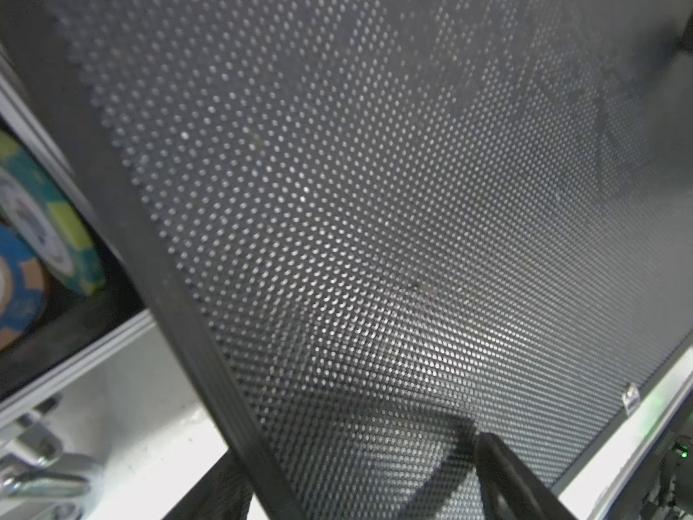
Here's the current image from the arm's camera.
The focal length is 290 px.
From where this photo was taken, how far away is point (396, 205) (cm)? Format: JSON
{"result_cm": 7.5}
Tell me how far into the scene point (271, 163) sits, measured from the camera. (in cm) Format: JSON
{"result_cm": 6.2}
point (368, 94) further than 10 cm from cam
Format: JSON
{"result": false}
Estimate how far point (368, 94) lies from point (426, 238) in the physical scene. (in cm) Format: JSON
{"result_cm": 3.7}
